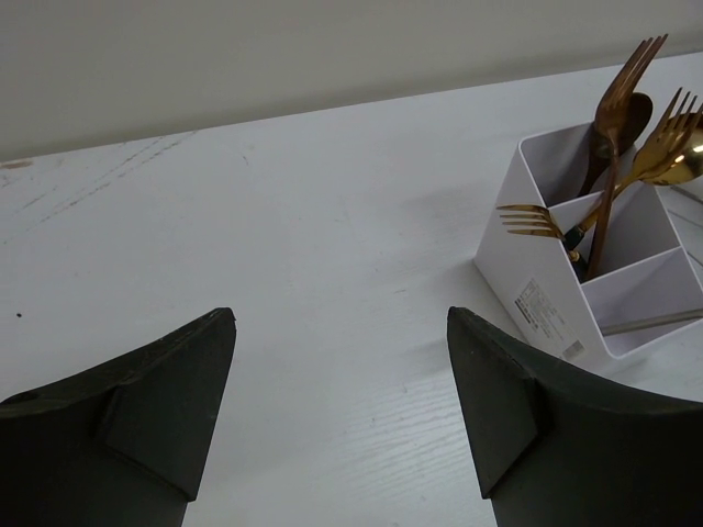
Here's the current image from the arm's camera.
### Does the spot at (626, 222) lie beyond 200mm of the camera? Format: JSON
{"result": true}

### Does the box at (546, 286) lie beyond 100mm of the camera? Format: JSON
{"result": true}

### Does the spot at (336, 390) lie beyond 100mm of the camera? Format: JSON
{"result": true}

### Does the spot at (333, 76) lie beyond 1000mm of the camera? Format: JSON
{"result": false}

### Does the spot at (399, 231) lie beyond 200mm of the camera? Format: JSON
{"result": true}

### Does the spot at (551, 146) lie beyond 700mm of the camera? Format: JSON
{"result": false}

